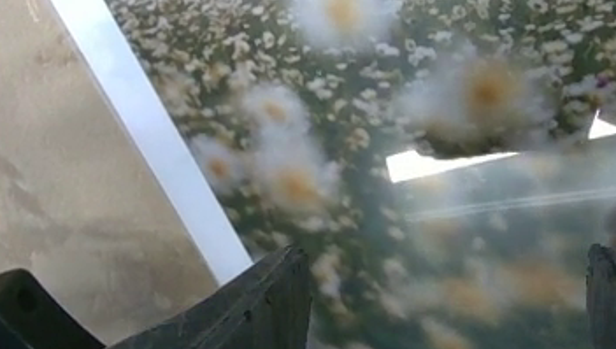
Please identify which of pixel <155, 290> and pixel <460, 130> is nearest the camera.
pixel <460, 130>

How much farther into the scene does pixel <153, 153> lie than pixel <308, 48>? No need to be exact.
5 cm

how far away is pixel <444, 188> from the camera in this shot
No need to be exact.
17 cm

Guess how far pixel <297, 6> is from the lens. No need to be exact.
17 cm

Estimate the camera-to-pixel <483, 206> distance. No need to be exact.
16 cm

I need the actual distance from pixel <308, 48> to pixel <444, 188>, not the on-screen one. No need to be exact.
4 cm

